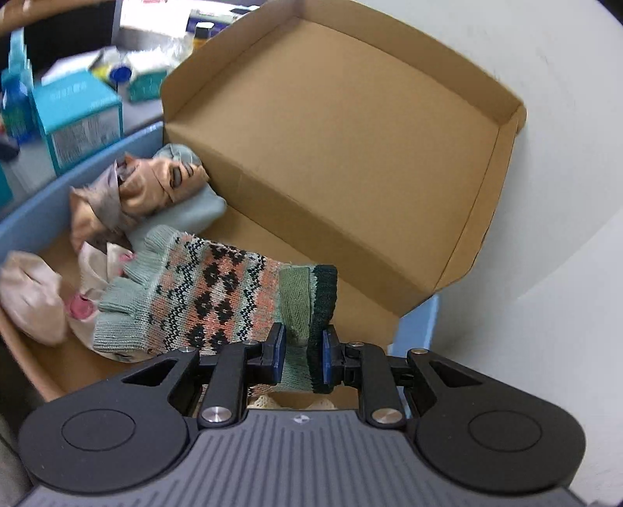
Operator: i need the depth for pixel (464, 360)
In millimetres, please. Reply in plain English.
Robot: From the lens, pixel (464, 360) is about 448 mm away.
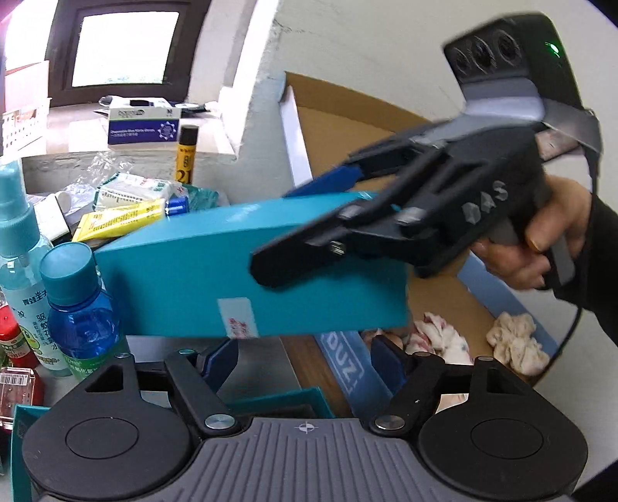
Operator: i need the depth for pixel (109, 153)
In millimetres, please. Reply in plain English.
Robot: From the lens, pixel (109, 153) is about 339 mm away.
